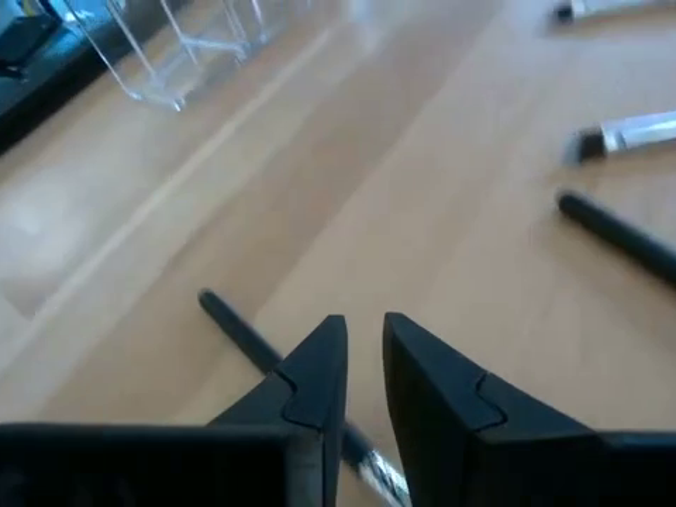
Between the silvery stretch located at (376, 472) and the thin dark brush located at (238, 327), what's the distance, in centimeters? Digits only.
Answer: 6.3
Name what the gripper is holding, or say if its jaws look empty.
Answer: Nothing visible; the jaws look empty
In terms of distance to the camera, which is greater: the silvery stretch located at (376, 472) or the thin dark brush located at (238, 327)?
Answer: thin dark brush
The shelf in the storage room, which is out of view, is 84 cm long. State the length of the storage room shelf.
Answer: The storage room shelf is 84 cm long.
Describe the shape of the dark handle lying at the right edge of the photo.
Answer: Long, thin rod with a rounded end
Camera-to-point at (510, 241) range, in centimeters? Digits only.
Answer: 14.9
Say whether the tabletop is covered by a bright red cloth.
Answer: No, the tabletop is bare, light-coloured wood.
